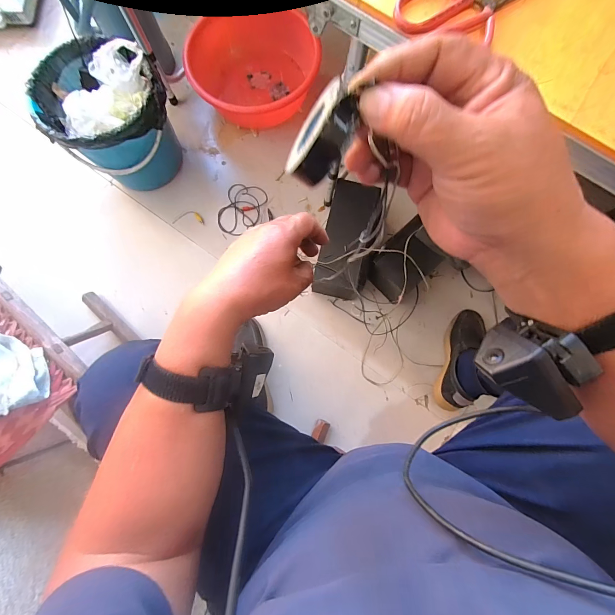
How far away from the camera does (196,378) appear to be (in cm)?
23.7

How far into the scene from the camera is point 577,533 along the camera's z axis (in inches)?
12.51

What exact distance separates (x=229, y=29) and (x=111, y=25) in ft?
1.022

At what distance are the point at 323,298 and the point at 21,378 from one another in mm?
627

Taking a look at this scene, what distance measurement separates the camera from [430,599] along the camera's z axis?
0.159m

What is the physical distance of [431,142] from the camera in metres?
0.138

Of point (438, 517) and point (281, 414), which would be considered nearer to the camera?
point (438, 517)

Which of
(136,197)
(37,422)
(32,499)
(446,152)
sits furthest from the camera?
(136,197)

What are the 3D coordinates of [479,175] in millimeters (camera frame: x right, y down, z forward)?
(80, -61, 139)

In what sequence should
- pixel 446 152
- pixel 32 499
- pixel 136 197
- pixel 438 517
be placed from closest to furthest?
1. pixel 446 152
2. pixel 438 517
3. pixel 32 499
4. pixel 136 197

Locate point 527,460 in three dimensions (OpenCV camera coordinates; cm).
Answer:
(24.6, 17.2, 33.6)

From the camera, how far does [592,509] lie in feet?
1.002

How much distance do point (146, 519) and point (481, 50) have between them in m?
0.340

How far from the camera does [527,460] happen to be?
336 mm

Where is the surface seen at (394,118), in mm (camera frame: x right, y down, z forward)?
(41, -88, 140)

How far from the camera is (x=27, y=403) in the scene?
1.561 ft

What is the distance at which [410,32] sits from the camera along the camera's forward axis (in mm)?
336

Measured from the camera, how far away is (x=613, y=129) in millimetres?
327

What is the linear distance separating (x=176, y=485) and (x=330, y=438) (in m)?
0.600

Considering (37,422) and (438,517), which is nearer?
(438,517)

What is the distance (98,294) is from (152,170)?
36.1 centimetres

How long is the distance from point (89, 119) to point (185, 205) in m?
0.268

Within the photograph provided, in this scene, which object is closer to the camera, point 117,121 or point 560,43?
point 560,43
